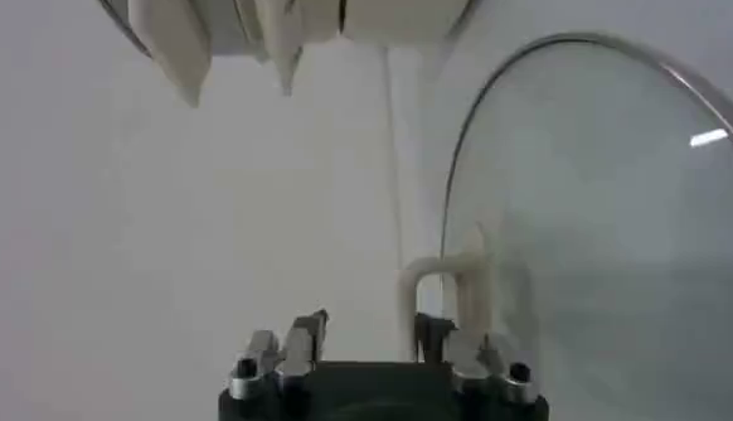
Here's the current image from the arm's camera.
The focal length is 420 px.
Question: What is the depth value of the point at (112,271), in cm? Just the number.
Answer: 51.7

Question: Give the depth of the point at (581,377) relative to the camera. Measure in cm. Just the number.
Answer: 18.9

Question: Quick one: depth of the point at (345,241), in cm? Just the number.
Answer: 55.7

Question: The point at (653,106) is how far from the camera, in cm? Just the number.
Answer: 14.3

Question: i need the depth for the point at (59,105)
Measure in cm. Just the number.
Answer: 52.7

